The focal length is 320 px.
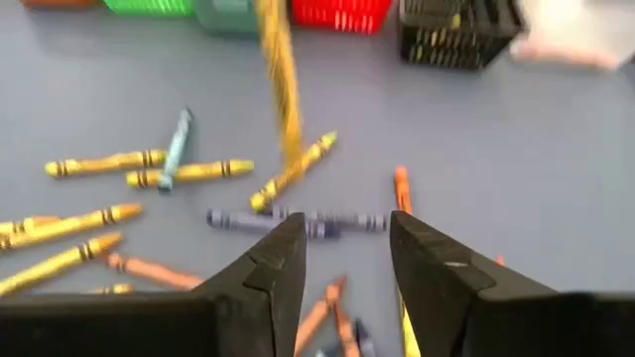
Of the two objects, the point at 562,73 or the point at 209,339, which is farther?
the point at 562,73

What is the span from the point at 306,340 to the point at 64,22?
399 mm

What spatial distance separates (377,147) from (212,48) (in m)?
0.20

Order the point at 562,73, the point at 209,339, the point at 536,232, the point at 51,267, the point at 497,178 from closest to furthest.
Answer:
the point at 209,339 → the point at 51,267 → the point at 536,232 → the point at 497,178 → the point at 562,73

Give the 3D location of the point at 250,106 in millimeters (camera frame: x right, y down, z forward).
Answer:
(-59, -62, 286)

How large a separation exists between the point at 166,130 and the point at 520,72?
1.129 ft

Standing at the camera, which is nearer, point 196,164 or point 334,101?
point 196,164

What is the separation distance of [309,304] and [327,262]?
0.03 m

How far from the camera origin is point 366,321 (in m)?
0.19

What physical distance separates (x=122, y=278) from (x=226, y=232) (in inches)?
2.70

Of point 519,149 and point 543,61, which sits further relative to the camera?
point 543,61

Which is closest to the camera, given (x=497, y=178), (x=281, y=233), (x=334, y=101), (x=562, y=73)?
(x=281, y=233)

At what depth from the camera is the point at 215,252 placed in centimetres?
21.4

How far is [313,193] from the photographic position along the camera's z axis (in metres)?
0.24

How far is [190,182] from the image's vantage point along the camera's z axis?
0.24 metres

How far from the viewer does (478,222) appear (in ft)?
0.77

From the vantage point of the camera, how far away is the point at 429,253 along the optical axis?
0.08 m

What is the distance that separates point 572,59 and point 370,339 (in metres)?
0.34

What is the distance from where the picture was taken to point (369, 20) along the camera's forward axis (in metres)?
0.33

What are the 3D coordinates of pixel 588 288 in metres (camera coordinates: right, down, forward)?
(0.178, 0.073, 0.210)

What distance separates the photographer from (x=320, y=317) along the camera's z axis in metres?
0.19

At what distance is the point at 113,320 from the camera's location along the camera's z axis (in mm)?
35

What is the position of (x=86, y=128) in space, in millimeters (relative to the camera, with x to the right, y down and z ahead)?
(-190, -40, 265)
